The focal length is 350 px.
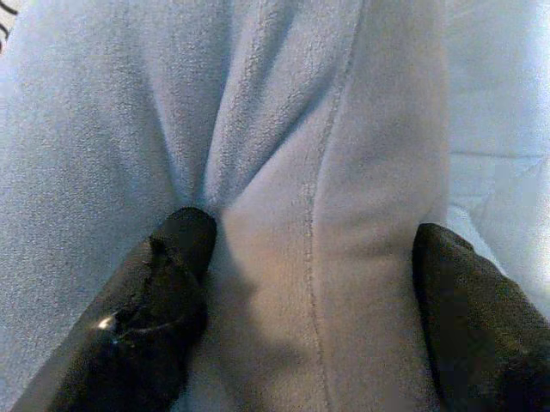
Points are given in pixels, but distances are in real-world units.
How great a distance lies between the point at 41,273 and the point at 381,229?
0.263 feet

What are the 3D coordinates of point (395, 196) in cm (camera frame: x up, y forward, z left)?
(0.1, 8.6, -2.9)

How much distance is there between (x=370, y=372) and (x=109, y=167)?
0.251 feet

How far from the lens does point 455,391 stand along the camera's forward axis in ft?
0.23

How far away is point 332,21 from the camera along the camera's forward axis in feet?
0.25

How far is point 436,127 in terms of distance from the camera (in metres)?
0.09

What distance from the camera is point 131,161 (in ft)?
0.29

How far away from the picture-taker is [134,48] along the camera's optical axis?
8.3 cm

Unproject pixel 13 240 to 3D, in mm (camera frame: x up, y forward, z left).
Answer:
(-9, 79, 60)

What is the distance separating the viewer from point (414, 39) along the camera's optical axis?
0.08 m

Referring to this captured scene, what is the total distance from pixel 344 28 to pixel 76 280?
0.279ft

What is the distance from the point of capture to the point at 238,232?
88 mm

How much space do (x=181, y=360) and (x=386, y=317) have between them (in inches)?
1.77

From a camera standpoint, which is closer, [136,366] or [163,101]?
[136,366]

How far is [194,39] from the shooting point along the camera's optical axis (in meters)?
0.08

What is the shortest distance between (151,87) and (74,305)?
2.22 inches

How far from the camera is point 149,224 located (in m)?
0.10

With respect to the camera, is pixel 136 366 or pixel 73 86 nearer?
pixel 136 366

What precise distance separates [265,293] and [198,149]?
0.04 meters

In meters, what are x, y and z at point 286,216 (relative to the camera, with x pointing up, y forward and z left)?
(-0.003, 0.081, -0.002)

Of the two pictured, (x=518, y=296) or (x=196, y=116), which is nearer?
(x=518, y=296)
